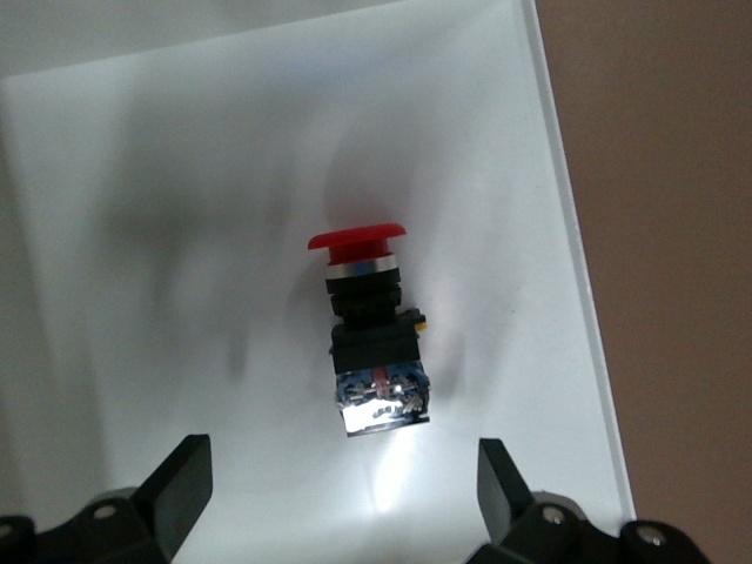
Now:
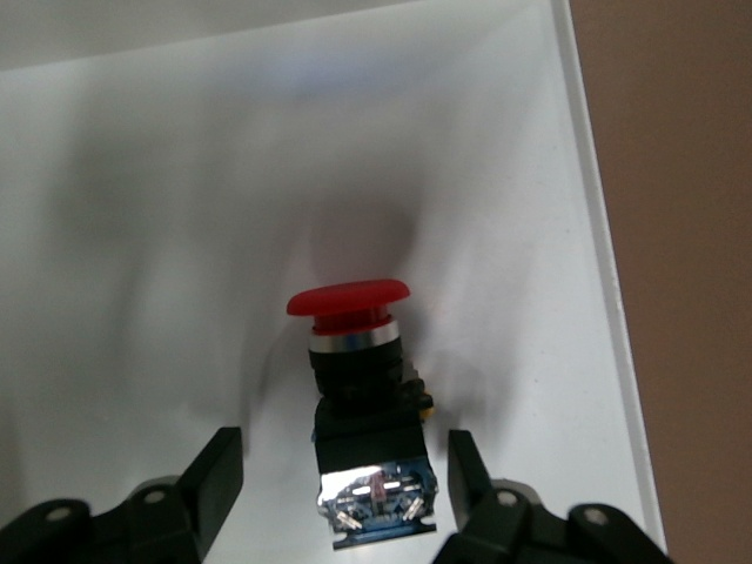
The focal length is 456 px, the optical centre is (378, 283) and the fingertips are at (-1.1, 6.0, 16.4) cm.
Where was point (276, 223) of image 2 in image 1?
[294, 183]
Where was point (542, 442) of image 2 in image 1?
[519, 363]
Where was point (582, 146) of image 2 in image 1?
[547, 116]
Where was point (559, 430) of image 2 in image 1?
[533, 353]
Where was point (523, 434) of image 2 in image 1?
[503, 356]
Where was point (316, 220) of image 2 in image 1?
[327, 179]
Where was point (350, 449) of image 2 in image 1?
[360, 355]
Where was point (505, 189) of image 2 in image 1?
[484, 152]
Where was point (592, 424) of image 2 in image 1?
[561, 347]
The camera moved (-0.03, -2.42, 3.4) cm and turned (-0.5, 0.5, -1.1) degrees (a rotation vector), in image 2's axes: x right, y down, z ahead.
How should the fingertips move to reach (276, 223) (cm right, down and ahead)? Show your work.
In image 1: (294, 183)
Lens distortion: small
With the camera's turn undone = (294, 183) rotated by (0.5, -0.5, 1.1) degrees = (292, 177)
Parallax in y = 177 - 223 = -46 px
Pixels from centre = 177 - 283 = -106 px
Depth = (focal length * move down - pixels from centre * move ahead) / parallax = (456 * (-2.42) - (-106) * 3.4) / (-46) = (-1103.52 - (-360.4)) / (-46) = -743.12 / (-46) = 16.2 cm
Right of the camera = (x - centre x) * depth / focal length = (276 - 378) * 16.2 / 456 = -3.6 cm
Down from the camera = (y - centre y) * depth / focal length = (223 - 283) * 16.2 / 456 = -2.1 cm
Offset = (right, down, depth) - fingertips = (-3.6, -2.1, 16.2) - (-1.1, 6.0, 16.4) = (-2.5, -8.1, -0.2) cm
Would the fingertips close on that exact spot? no
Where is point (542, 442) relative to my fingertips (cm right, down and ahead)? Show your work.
In image 1: (519, 363)
Lens distortion: small
With the camera's turn undone = (519, 363) rotated by (0.5, -0.5, 1.1) degrees = (513, 361)
Parallax in y = 361 - 442 = -81 px
Pixels from centre = 361 - 283 = 78 px
Depth = (focal length * move down - pixels from centre * move ahead) / parallax = (456 * (-2.42) - 78 * 3.4) / (-81) = (-1103.52 - 265.2) / (-81) = -1368.72 / (-81) = 16.9 cm
Right of the camera = (x - centre x) * depth / focal length = (542 - 378) * 16.9 / 456 = 6.1 cm
Down from the camera = (y - centre y) * depth / focal length = (442 - 283) * 16.9 / 456 = 5.9 cm
Offset = (right, down, depth) - fingertips = (6.1, 5.9, 16.9) - (-1.1, 6.0, 16.4) = (7.2, -0.1, 0.5) cm
Would the fingertips close on that exact spot? no
